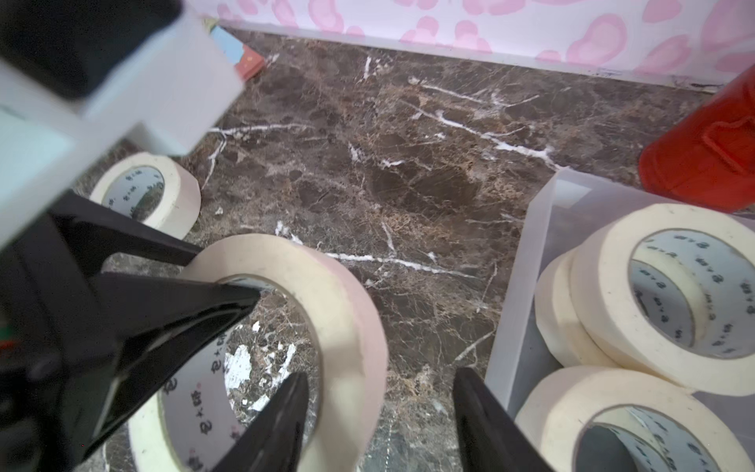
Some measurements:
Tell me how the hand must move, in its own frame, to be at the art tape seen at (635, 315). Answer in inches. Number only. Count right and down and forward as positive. 6.7, 1.3, 2.8
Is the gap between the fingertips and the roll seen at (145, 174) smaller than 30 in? Yes
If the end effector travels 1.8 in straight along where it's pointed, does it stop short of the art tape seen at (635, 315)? Yes
